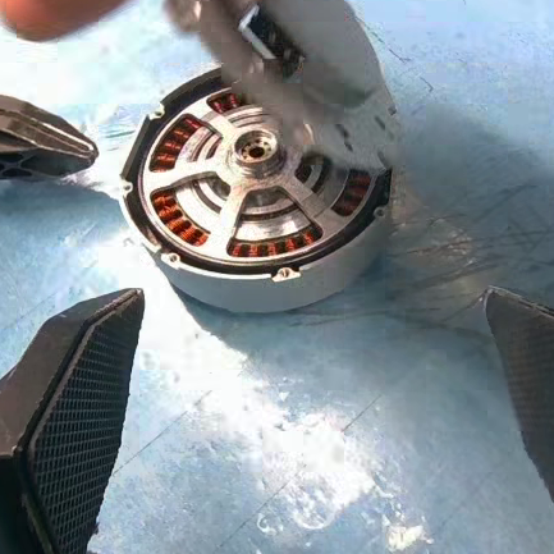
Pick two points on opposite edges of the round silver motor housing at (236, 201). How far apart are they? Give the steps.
Real span ≈ 8.9 cm
Endpoints: (136, 141), (357, 275)
Span in pixels = √((357 - 136)² + (275 - 141)²) = 258 px
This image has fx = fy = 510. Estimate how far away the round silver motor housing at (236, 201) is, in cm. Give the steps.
Distance = focal length · real span / span in pixels = 510 · 8.9 / 258 = 17.6 cm
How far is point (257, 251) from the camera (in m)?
0.157
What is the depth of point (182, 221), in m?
0.165
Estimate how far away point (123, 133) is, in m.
0.227
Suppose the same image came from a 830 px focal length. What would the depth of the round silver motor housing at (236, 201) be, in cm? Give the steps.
Distance = focal length · real span / span in pixels = 830 · 8.9 / 258 = 28.6 cm
